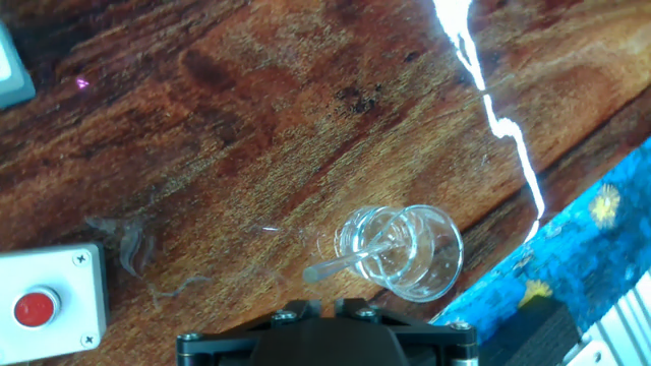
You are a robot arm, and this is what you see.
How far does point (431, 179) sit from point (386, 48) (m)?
0.160 m.
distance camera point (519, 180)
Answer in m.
0.585 m.
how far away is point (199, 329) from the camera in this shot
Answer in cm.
45.2 cm.
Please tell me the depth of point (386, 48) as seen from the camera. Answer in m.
0.523 m.
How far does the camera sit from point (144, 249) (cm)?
43.6 cm.
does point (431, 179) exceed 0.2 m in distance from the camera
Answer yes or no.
Yes.
